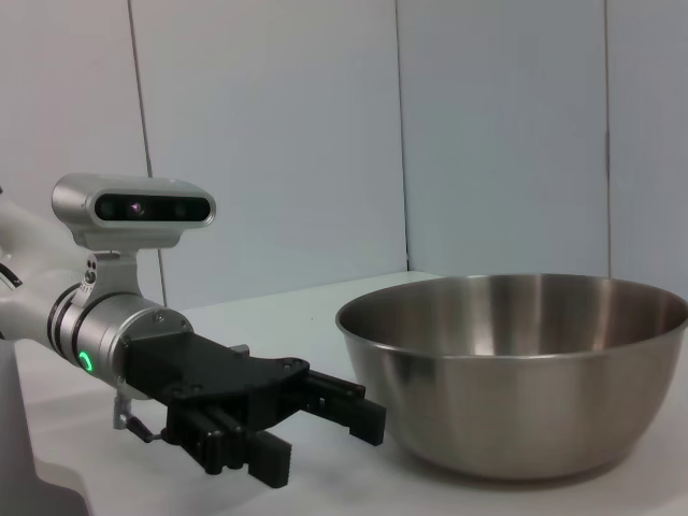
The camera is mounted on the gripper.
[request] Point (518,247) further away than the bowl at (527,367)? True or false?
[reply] true
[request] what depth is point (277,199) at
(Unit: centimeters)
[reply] 96.4 cm
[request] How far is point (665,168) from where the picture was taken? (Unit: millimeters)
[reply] 671 mm
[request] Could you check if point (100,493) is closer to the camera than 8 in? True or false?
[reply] false
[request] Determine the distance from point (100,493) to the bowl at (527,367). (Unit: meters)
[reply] 0.269 m
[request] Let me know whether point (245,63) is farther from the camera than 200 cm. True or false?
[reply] false
